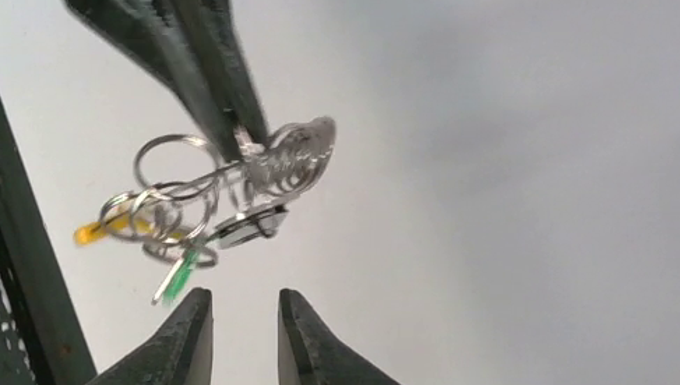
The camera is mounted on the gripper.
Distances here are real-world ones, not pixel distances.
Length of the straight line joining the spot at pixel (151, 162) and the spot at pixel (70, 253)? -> 8.6 centimetres
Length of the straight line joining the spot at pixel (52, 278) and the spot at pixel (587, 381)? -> 40.0 centimetres
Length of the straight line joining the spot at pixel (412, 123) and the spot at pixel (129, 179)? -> 21.2 centimetres
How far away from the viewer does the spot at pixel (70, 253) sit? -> 39.6 centimetres
